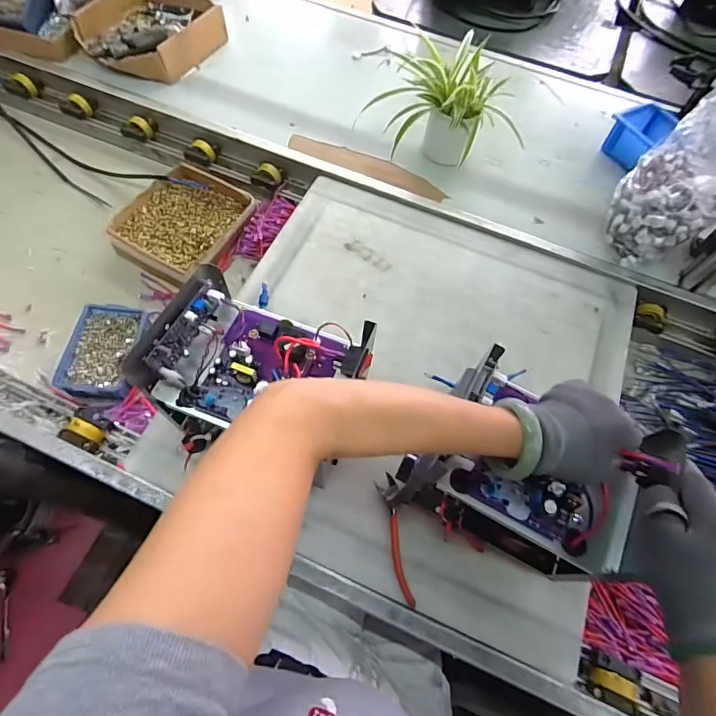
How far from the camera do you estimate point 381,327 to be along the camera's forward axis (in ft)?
2.207

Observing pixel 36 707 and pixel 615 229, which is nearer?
pixel 36 707

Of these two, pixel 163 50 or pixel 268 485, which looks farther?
pixel 163 50

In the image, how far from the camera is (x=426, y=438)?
1.149ft

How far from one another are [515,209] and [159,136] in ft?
2.378

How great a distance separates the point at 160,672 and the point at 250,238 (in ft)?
2.436

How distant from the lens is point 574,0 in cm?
113.6

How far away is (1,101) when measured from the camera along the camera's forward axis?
930 millimetres

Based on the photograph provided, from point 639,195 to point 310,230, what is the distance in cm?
53.3

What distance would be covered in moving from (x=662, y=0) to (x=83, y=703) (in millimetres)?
1734

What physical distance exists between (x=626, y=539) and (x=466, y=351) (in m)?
0.316

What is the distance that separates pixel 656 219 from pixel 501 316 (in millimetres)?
276

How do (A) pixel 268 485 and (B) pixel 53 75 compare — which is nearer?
(A) pixel 268 485

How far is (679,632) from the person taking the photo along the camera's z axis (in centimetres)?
34.2

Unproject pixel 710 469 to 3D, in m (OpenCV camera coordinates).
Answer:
(0.521, 0.165, 0.652)

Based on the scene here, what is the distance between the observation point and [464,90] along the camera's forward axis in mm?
720

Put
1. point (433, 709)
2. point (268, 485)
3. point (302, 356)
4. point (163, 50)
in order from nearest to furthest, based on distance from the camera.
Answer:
1. point (268, 485)
2. point (302, 356)
3. point (433, 709)
4. point (163, 50)

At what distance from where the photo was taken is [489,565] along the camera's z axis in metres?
0.549

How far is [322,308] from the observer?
0.686 m

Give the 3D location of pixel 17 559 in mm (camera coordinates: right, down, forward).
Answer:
(-648, 383, 840)

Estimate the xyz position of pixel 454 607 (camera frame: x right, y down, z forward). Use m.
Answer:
(0.118, 0.307, 0.542)

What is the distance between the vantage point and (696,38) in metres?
1.100

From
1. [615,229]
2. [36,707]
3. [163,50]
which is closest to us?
[36,707]
